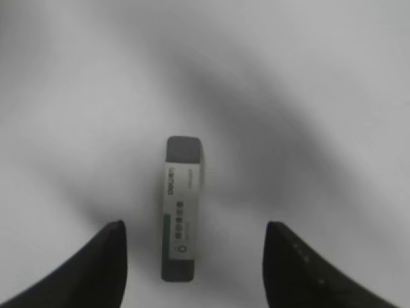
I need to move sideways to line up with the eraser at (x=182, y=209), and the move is 5 mm to the left.
